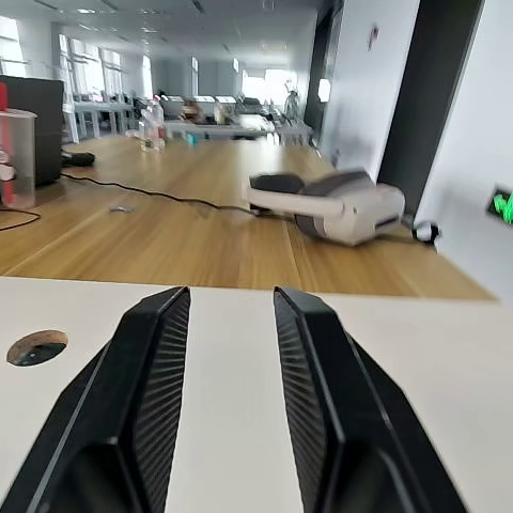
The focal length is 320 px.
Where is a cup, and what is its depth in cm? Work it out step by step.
Location: (9, 128)
Edge pixels: (5, 204), (6, 110)
Span in the image = √((6 − 5)² + (204 − 110)²) = 94 px
Physical span ≈ 17.1 cm
Distance = focal length × physical span / span in the image = 320 × 17.1 / 94 = 58.2 cm
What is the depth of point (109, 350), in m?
0.066
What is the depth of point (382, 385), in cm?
6.2
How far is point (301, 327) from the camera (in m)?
0.070
